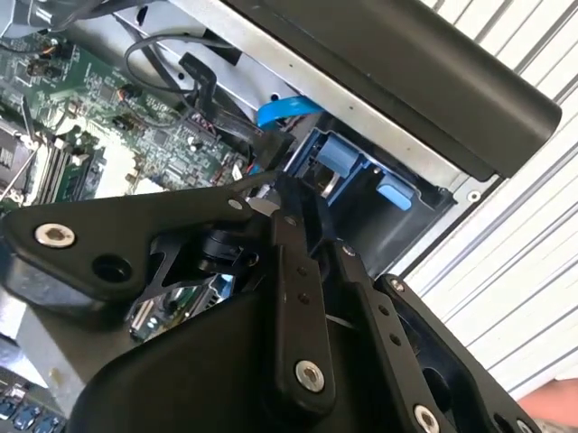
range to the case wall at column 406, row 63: 0.130 m
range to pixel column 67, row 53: 0.307 m
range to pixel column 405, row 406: 0.065 m
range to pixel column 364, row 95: 0.137 m
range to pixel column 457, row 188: 0.145 m
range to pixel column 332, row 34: 0.130 m
